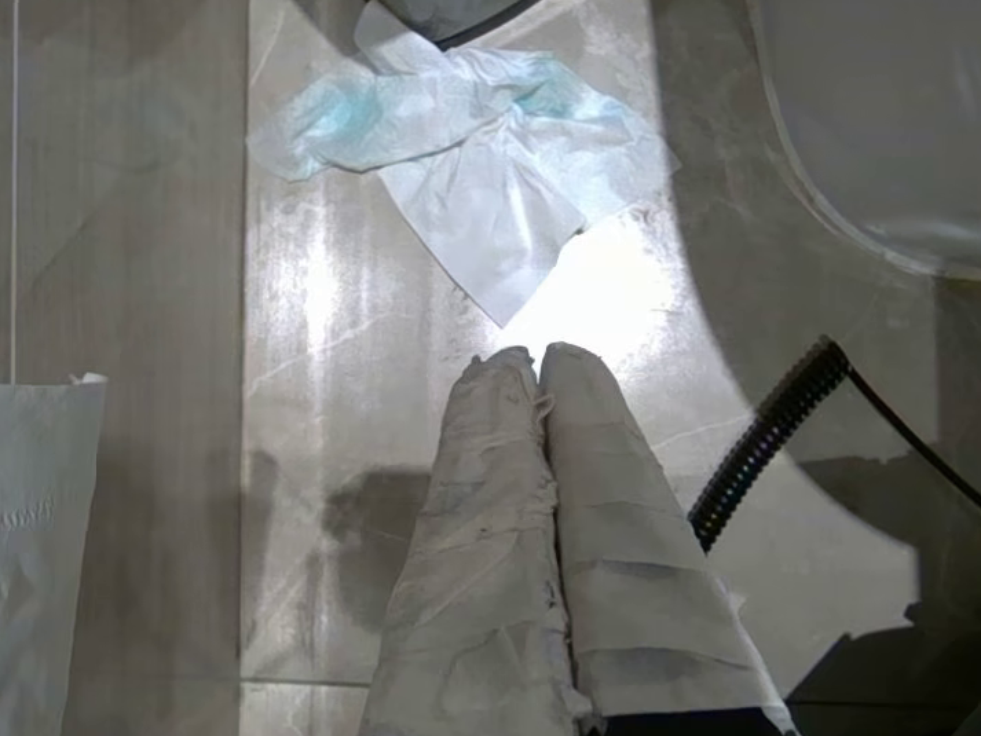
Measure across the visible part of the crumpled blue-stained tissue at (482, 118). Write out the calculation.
Real size ≈ 13.9 cm
Opposite edges: (410, 228), (526, 52)
Size in pixels = √((526 - 410)² + (228 - 52)²) = 211 px
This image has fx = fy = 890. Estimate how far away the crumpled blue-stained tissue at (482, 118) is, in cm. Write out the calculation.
Depth = focal length × real size / size in pixels = 890 × 13.9 / 211 = 58.6 cm
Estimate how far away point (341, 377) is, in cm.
60.6
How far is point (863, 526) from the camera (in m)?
0.597
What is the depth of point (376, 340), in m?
0.604
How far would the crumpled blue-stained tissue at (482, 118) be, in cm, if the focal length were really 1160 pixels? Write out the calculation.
Depth = focal length × real size / size in pixels = 1160 × 13.9 / 211 = 76.4 cm
